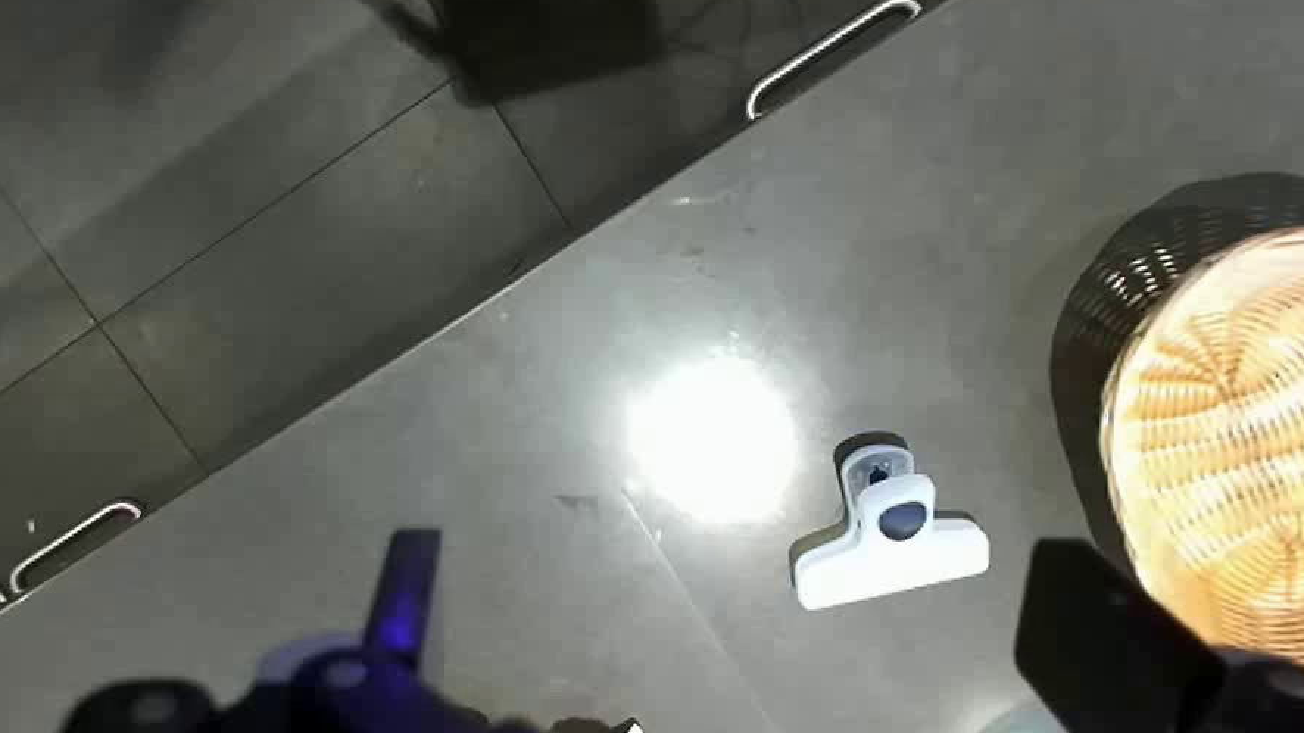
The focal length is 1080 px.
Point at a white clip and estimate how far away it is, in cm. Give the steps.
Position in the image: (888, 564)
Opposite edges: (860, 434), (896, 592)
Apparent span = sqrt((896 - 860)^2 + (592 - 434)^2) = 162 px
Real span: about 7.5 cm
Depth = focal length * real span / apparent span = 1080 * 7.5 / 162 = 50.0 cm
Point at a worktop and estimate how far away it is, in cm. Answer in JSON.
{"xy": [480, 493], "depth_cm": 52.0}
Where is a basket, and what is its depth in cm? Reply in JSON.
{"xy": [1291, 433], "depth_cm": 49.0}
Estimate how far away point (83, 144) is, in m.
1.374
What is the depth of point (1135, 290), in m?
0.471
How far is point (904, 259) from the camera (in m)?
0.485
